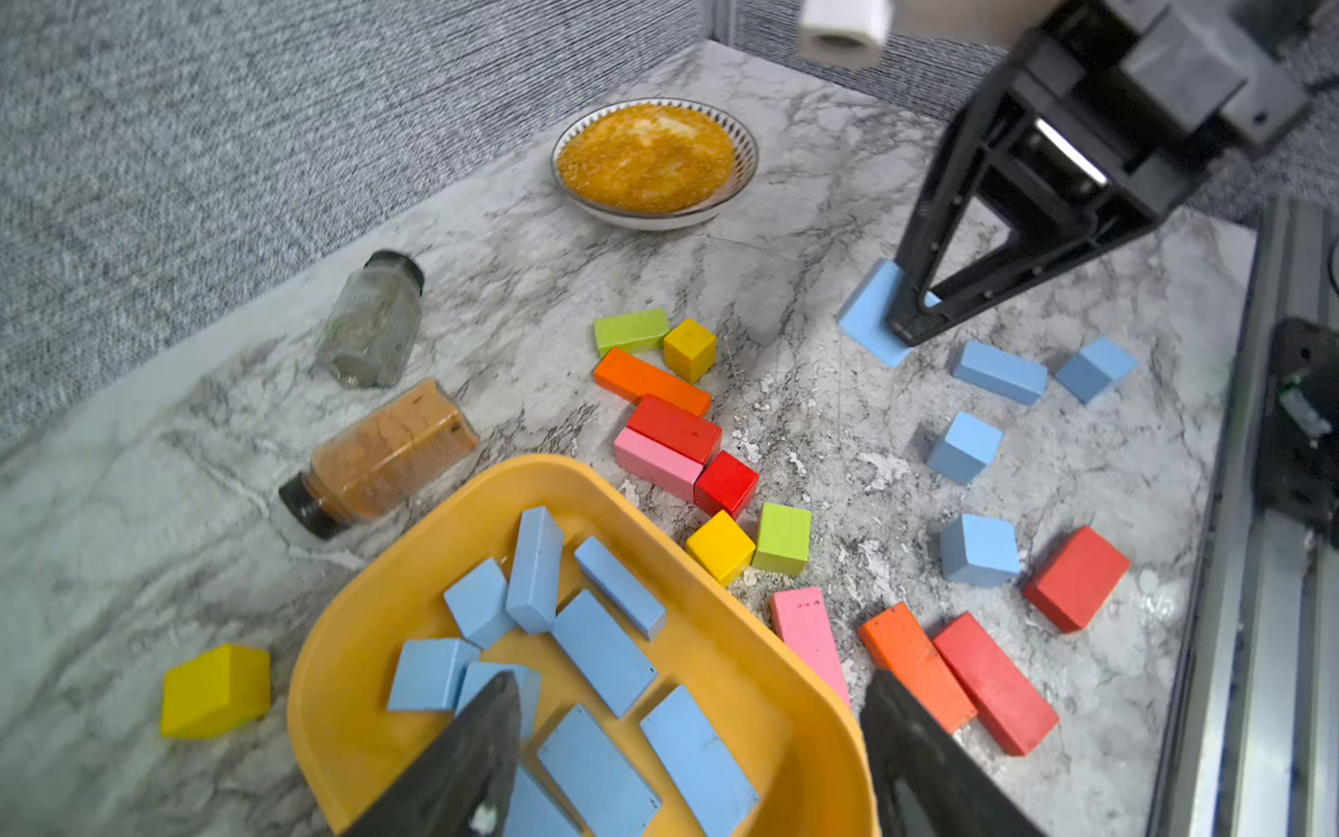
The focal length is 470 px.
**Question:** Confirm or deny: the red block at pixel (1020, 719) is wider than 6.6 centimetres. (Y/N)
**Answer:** N

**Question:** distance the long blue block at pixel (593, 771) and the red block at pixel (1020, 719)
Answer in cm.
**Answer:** approx. 21.4 centimetres

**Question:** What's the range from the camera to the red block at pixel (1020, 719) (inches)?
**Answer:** approx. 9.3 inches

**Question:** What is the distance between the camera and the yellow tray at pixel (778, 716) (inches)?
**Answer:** approx. 9.6 inches

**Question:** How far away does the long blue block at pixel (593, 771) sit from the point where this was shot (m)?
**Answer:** approx. 0.223 metres

